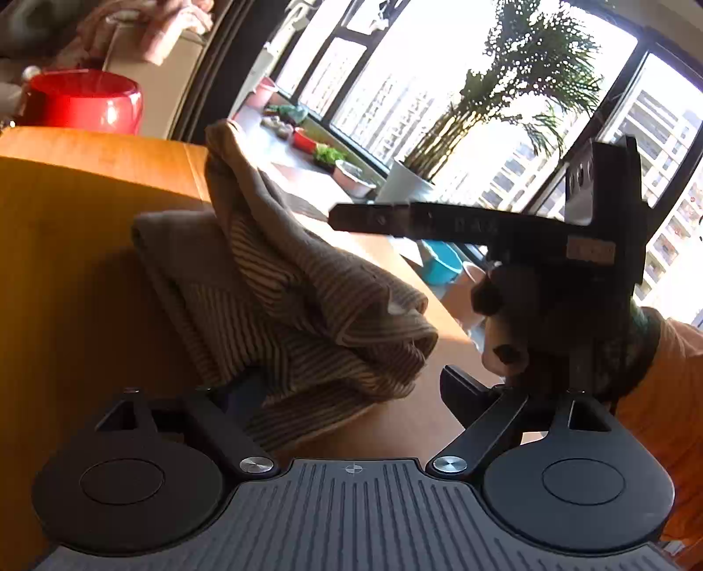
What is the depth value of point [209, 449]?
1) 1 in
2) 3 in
2

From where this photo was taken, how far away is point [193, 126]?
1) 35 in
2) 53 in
1

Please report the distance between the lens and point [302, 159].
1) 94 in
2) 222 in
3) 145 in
1

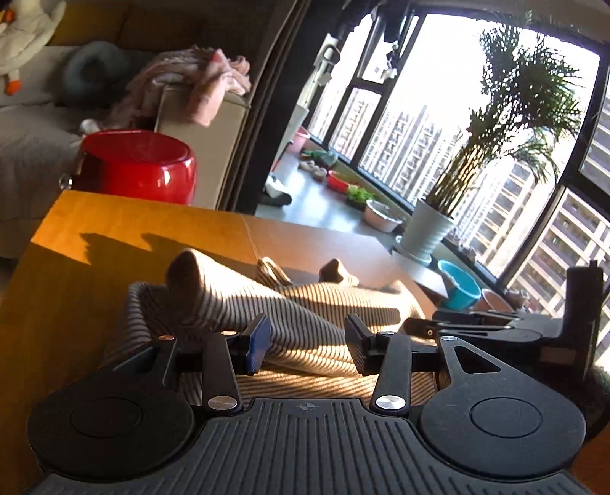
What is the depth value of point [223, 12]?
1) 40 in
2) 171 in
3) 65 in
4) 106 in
1

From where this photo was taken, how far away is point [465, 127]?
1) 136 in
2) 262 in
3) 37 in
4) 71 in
4

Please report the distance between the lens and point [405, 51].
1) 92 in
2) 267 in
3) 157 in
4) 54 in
1

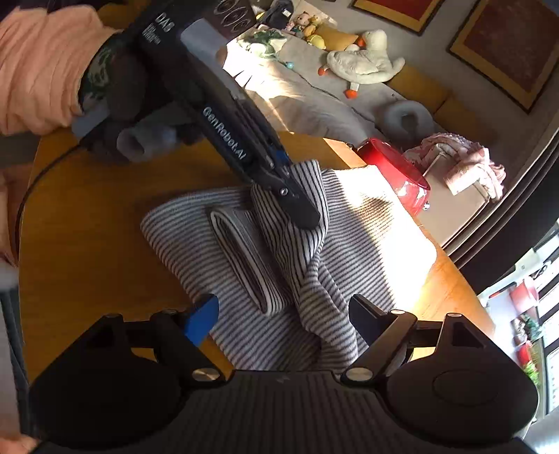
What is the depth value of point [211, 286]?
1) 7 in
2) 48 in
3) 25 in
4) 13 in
1

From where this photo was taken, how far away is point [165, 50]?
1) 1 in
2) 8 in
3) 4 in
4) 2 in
3

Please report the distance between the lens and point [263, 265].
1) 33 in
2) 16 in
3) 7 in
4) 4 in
3

